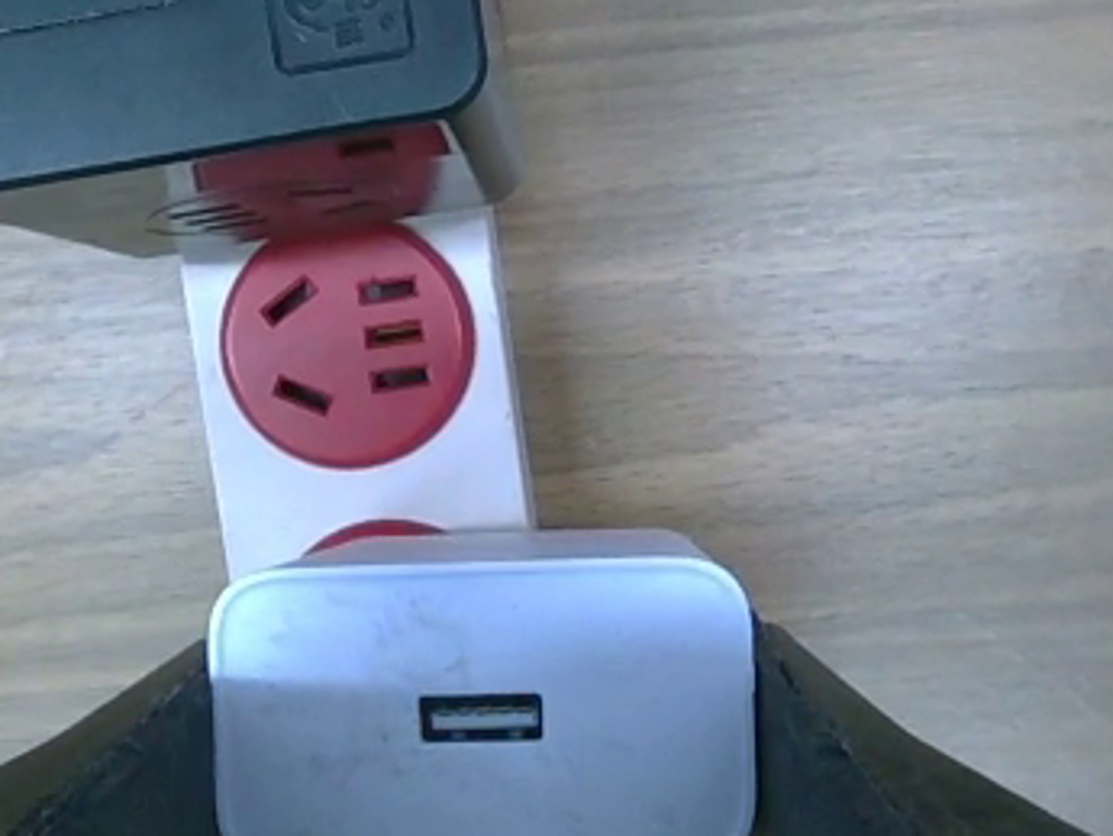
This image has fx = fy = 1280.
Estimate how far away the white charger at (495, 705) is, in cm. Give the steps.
True span ~ 5.4 cm
Opposite edges: (214, 705), (753, 705)
Span in pixels = 753 - 214 = 539 px
Distance from the camera = focal length * true span / span in pixels = 1280 * 5.4 / 539 = 12.8 cm
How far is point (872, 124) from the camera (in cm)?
21.2
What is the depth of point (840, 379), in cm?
21.6
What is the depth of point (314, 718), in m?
0.128
